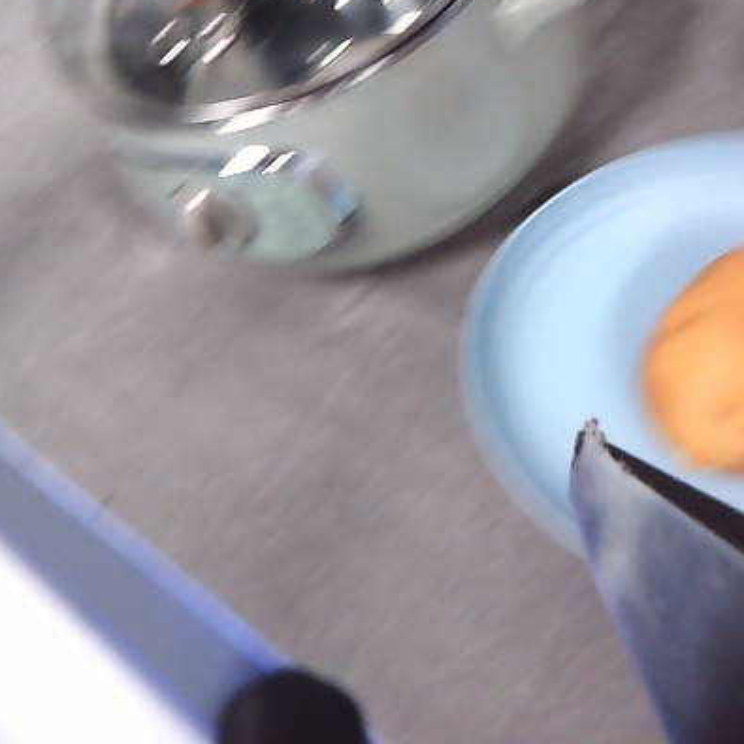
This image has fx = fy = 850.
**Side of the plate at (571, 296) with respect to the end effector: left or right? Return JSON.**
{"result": "right"}

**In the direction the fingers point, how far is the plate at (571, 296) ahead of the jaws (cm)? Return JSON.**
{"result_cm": 24.0}

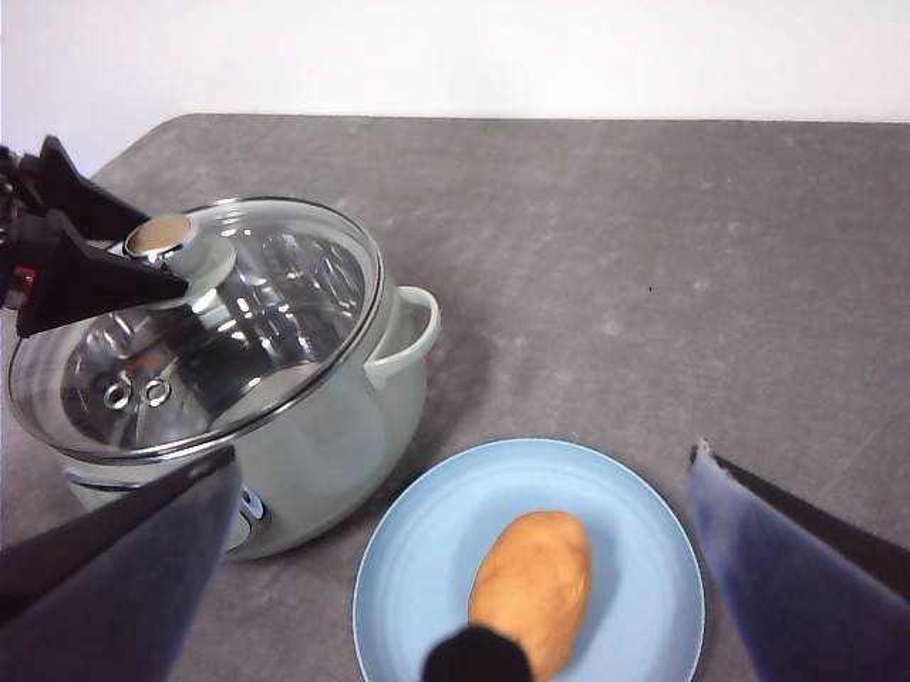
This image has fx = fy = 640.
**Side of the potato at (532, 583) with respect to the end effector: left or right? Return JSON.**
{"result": "right"}

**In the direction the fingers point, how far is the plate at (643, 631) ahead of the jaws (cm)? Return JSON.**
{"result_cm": 16.2}

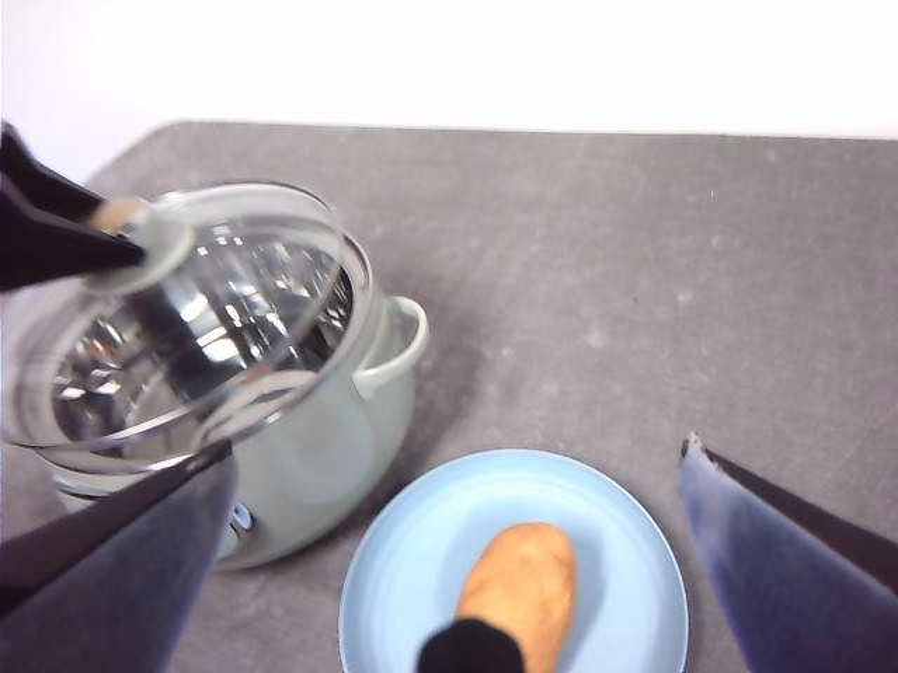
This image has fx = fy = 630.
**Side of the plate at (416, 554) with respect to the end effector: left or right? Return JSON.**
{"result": "left"}

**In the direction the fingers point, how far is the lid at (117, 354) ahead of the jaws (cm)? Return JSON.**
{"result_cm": 31.2}

